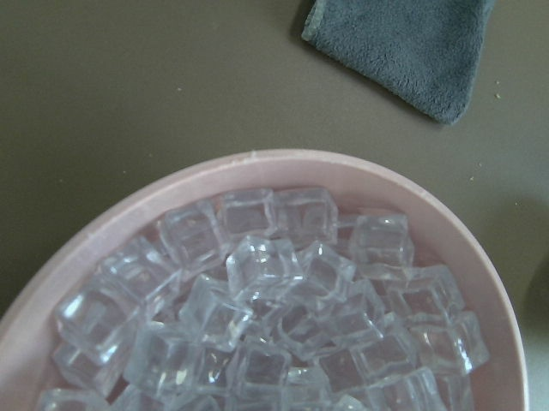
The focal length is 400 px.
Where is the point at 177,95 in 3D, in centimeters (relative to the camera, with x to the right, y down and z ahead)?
(-5.4, -6.0, 21.8)

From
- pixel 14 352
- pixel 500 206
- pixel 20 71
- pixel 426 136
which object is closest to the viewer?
pixel 14 352

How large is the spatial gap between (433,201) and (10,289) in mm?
195

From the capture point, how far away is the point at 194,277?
158mm

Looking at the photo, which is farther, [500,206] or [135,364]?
[500,206]

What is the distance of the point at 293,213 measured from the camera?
0.16 metres

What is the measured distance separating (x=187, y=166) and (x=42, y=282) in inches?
4.63

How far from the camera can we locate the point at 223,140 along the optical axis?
22.5cm

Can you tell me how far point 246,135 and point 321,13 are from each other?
0.08 meters

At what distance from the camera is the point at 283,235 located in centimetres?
16.7

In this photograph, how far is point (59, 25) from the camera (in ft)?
0.65

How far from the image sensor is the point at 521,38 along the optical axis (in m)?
0.31

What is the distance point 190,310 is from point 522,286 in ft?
0.87

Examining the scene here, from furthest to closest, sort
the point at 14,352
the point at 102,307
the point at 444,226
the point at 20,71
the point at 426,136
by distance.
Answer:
the point at 426,136, the point at 20,71, the point at 444,226, the point at 102,307, the point at 14,352

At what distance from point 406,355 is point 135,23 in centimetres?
22.0

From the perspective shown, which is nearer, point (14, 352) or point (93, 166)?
point (14, 352)

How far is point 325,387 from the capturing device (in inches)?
6.98

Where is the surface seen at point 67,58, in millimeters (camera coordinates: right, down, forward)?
(-105, -74, 200)

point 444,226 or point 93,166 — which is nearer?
point 444,226

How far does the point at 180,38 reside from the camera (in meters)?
0.22

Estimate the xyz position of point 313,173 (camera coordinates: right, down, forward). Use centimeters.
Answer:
(1.4, -1.1, 14.5)

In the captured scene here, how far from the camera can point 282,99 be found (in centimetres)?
23.9

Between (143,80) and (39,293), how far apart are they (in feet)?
0.45
